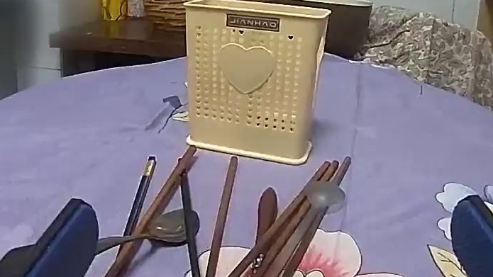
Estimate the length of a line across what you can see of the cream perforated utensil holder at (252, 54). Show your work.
True size ≈ 13.2 cm
Edges: (187, 70), (316, 87)
Size in pixels = √((316 - 187)² + (87 - 70)²) = 130 px
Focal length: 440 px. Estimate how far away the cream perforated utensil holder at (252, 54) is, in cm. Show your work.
Depth = focal length × true size / size in pixels = 440 × 13.2 / 130 = 44.7 cm
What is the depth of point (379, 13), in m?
1.18
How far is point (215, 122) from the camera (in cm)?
45.2
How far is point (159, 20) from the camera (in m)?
1.09
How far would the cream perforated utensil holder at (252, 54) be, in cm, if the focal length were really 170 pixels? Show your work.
Depth = focal length × true size / size in pixels = 170 × 13.2 / 130 = 17.3 cm
